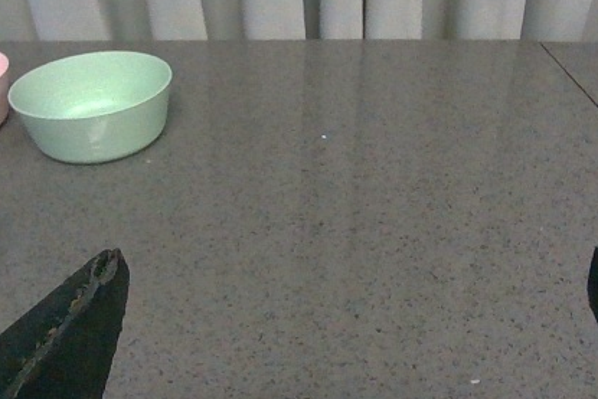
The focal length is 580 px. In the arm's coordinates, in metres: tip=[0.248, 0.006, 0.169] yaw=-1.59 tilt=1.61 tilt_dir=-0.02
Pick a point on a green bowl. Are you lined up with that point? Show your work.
Green bowl: at (98, 128)
Spot straight below the gripper: below the image
Offset right in the image ≈ -0.147 m
Offset up in the image ≈ 0.264 m
Image right, in the arm's axes = (cos(yaw), sin(yaw)) = (cos(-1.59), sin(-1.59)) = (-0.019, -1.000)
Image up, in the arm's axes = (-sin(yaw), cos(yaw)) = (1.000, -0.019)
Move = offset right * image right + offset up * image up = -0.147 * (-0.019, -1.000) + 0.264 * (1.000, -0.019) = (0.267, 0.142) m
Goal = tip + move = (0.248, 0.006) + (0.267, 0.142) = (0.515, 0.148) m
Distance to move = sqrt(0.267^2 + 0.142^2) = 0.302 m
Lined up (within 0.02 m)? 0.302 >= 0.02, so no
